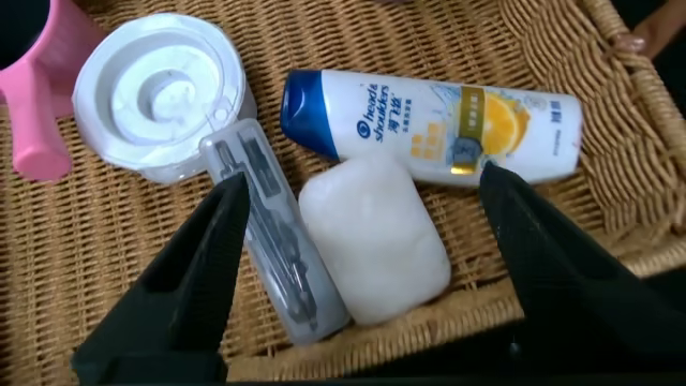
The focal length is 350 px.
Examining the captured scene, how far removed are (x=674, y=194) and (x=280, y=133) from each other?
0.211 m

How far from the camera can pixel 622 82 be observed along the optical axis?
0.556ft

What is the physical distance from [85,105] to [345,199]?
0.540 ft

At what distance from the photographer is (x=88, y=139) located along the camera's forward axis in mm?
199

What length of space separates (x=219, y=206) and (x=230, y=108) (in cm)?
11.3

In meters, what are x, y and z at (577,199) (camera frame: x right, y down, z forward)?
(0.146, 0.005, 0.208)

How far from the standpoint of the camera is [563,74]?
0.661 feet

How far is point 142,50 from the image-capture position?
0.707 feet

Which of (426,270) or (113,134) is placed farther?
(113,134)

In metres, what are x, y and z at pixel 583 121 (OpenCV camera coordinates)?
(0.141, -0.040, 0.195)

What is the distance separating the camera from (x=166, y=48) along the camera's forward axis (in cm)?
21.7

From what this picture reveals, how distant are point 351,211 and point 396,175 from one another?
0.104 feet

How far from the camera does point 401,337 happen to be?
0.469 feet

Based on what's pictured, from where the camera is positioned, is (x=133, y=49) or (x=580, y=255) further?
(x=133, y=49)

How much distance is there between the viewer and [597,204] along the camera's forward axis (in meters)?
0.203

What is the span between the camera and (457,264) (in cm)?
20.5

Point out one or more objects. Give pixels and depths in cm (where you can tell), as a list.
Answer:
- pink mug [31, 118]: 17.3 cm
- white soap block [375, 241]: 17.9 cm
- slim clear case [268, 229]
- shampoo bottle [429, 118]: 18.8 cm
- white round jar [160, 91]: 21.7 cm

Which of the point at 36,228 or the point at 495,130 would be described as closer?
the point at 495,130
